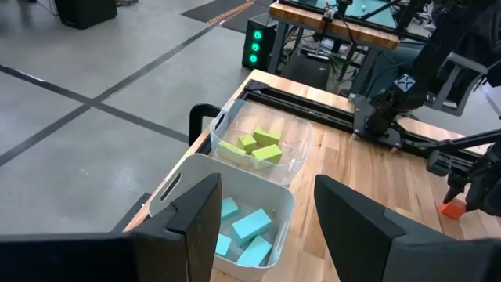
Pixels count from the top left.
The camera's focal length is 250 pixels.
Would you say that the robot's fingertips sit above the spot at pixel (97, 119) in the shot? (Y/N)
N.
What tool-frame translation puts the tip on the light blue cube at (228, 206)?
Move 2.0 inches left, 7.8 inches down and 11.1 inches forward.
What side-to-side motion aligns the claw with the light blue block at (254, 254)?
Should be 0.3 inches left.
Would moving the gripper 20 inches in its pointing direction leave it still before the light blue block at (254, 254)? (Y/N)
N
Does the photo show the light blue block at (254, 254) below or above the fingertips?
The light blue block at (254, 254) appears below the fingertips in the photo.
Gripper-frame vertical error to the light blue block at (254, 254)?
Moving 9.2 inches down aligns it.
